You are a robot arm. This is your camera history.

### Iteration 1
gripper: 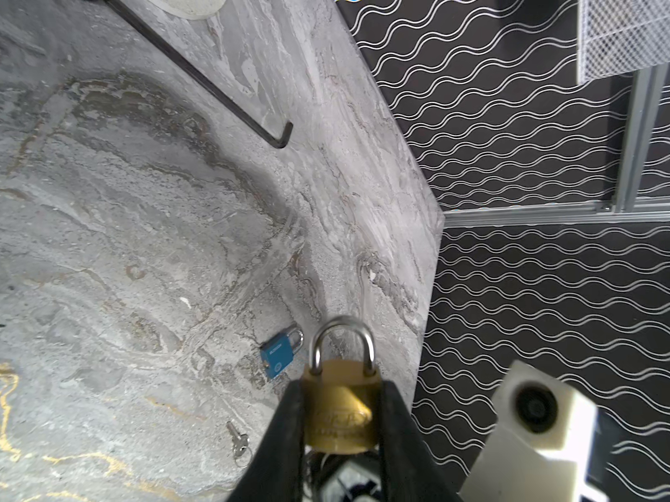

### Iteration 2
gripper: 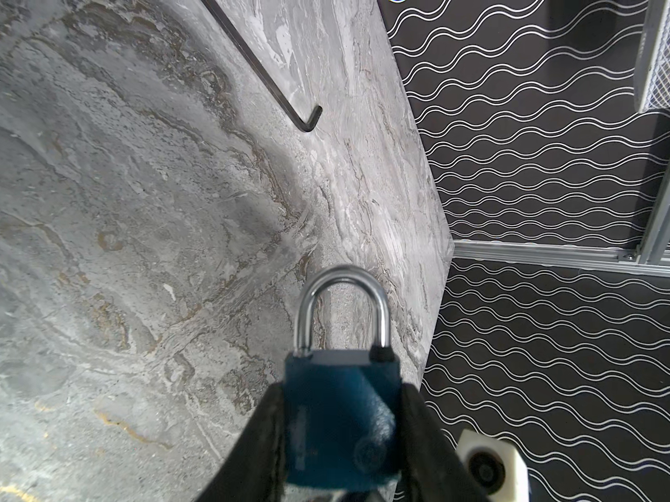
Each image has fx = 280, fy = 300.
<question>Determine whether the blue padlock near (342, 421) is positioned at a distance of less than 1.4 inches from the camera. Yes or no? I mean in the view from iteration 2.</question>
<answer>no</answer>
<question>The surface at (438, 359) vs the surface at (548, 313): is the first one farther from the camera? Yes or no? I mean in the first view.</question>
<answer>yes</answer>
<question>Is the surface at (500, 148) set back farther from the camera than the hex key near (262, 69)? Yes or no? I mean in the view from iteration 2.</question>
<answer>yes</answer>
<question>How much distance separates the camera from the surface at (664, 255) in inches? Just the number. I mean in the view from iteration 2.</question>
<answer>22.1</answer>
